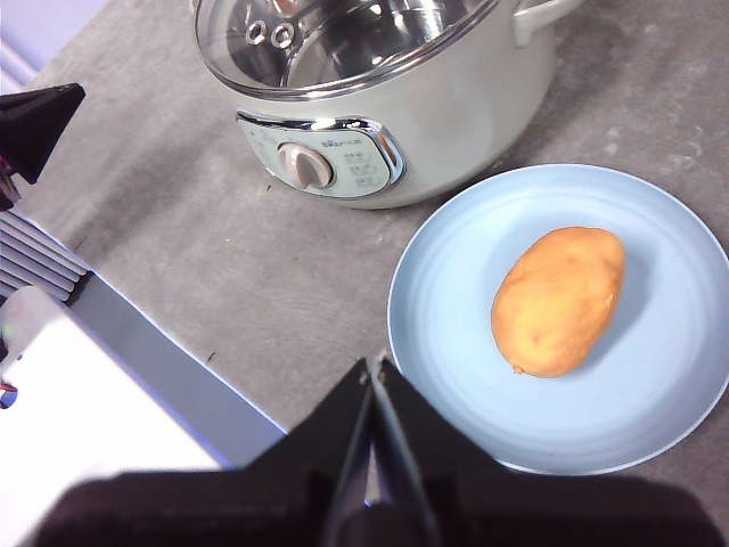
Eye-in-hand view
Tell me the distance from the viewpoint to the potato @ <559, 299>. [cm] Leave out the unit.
27
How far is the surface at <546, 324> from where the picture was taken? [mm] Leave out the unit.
273
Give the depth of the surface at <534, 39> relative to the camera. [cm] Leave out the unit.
32
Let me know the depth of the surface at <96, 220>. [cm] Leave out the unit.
52
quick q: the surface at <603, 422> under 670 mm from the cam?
Yes
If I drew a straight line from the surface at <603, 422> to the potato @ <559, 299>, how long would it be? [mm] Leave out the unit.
78
